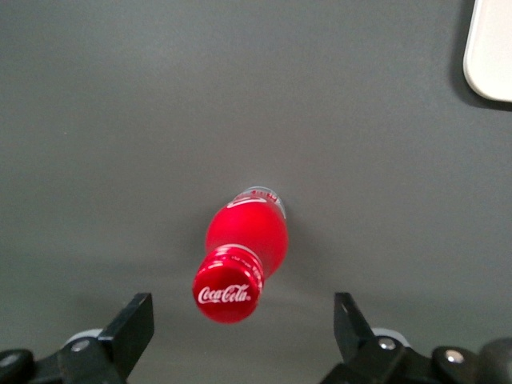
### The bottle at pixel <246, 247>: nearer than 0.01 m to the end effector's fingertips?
No.

